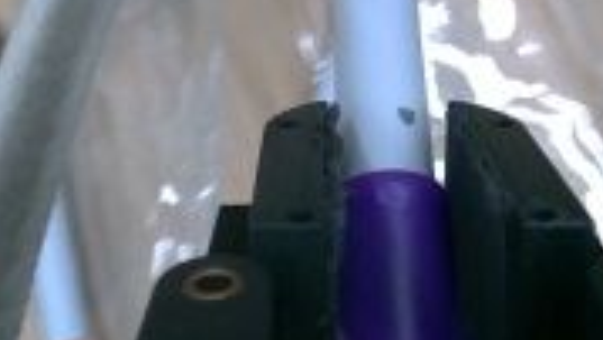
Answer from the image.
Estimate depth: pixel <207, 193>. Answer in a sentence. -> Pixel <207, 193> sits 256 mm from the camera.
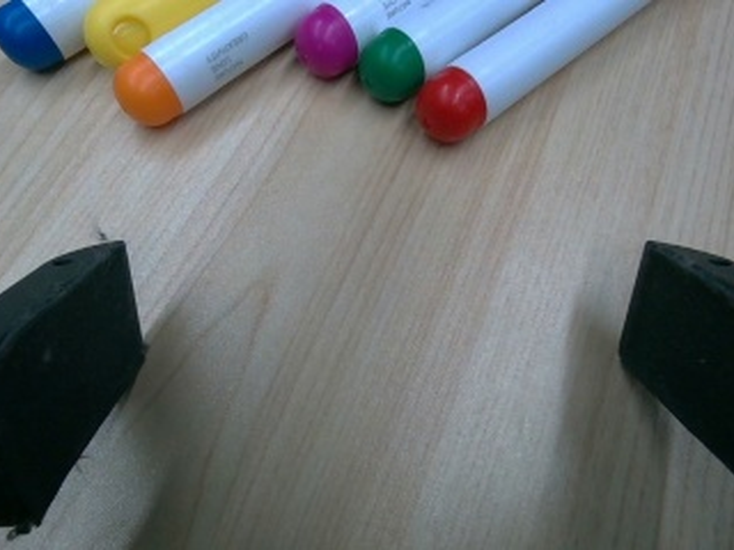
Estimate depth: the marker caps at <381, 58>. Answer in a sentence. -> The marker caps at <381, 58> sits 107 mm from the camera.
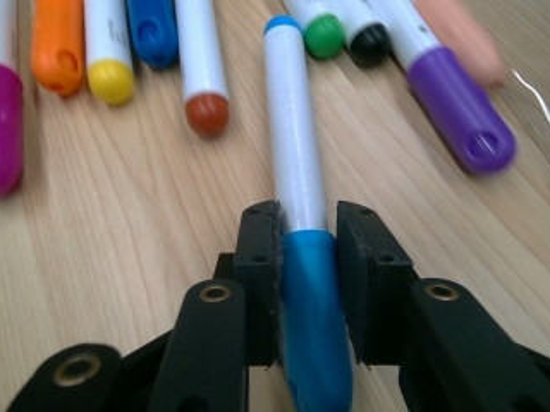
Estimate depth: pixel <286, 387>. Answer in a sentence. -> Pixel <286, 387> sits 91 mm from the camera.
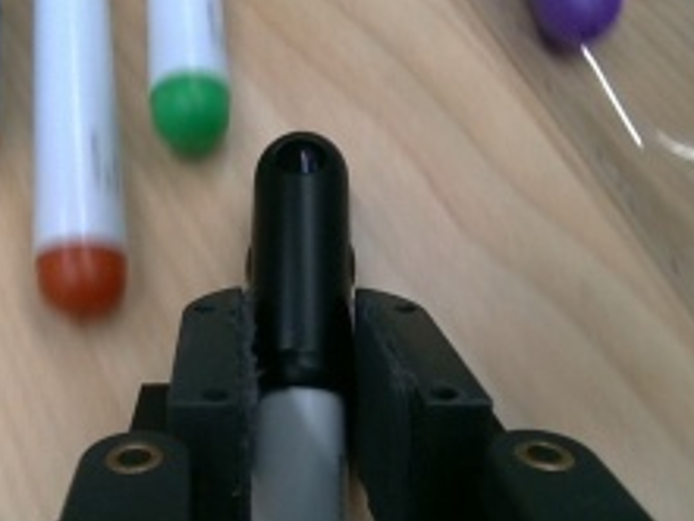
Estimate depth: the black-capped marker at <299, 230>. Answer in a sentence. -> The black-capped marker at <299, 230> sits 94 mm from the camera.
